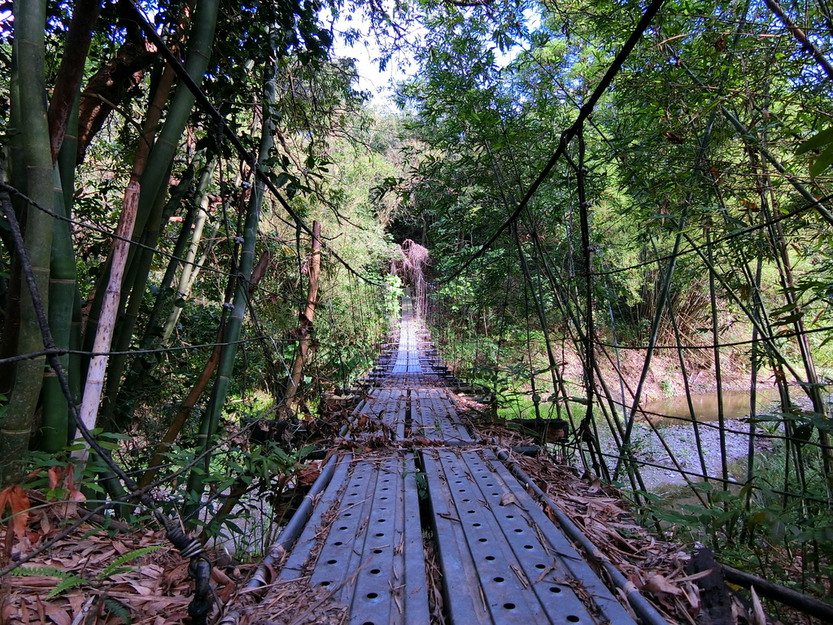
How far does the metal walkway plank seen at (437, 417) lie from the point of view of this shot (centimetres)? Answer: 362.5 centimetres.
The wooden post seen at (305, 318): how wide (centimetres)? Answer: 9.2 centimetres.
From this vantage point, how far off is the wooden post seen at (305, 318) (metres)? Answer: 3.540 metres.
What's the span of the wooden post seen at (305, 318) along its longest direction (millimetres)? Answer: 1452 millimetres.
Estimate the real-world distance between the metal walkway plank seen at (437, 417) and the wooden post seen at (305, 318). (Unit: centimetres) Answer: 122.6 centimetres.
